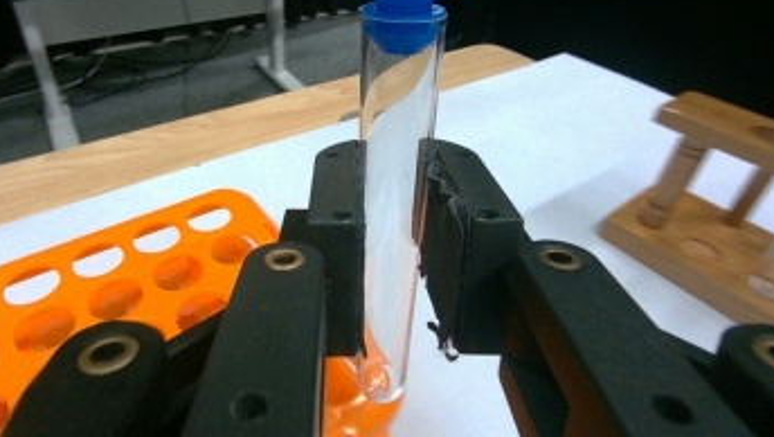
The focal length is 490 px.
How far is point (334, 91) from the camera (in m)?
0.462
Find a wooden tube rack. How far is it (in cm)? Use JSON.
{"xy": [698, 242], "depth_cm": 26.1}
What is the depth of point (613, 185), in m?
0.324
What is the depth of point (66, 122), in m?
1.464
